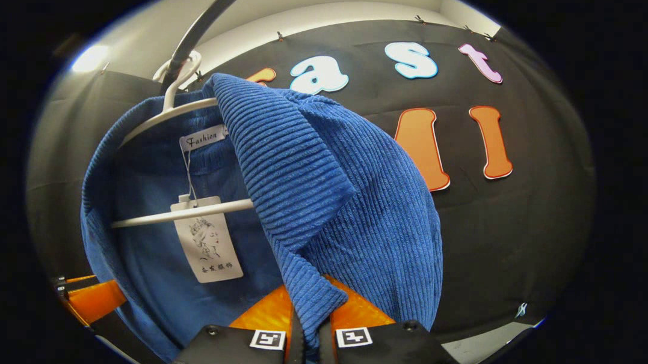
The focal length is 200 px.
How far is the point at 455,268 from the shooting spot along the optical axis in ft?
1.995

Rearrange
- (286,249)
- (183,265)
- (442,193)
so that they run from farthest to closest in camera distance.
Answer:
1. (442,193)
2. (183,265)
3. (286,249)

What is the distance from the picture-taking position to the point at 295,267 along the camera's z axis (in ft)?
0.289

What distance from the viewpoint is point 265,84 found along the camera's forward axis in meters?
0.702

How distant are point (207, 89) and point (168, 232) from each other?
16.1cm

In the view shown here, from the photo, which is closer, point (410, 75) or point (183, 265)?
point (183, 265)

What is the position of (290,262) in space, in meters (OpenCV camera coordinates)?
(-0.017, 0.046, 0.089)

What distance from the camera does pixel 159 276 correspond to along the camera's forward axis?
130mm

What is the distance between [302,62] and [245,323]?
91.8cm

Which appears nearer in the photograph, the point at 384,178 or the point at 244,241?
the point at 384,178

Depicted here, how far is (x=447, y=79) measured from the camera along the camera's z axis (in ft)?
1.864

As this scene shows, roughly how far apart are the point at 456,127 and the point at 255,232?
75.3 cm

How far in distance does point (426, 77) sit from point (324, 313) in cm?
86.9

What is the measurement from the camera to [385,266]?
0.383 feet

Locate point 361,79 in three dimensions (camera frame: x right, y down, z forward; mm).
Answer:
(153, -455, 648)

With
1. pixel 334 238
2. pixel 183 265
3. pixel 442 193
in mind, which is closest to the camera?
pixel 334 238

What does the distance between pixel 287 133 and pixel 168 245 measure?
0.180 m

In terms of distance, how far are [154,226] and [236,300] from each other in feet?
0.442

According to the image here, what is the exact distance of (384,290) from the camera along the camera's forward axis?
0.370 ft

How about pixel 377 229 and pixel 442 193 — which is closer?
pixel 377 229

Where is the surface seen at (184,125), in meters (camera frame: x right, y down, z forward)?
(-0.125, -0.063, 0.136)

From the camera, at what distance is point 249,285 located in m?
0.171

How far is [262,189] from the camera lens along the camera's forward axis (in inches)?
3.56
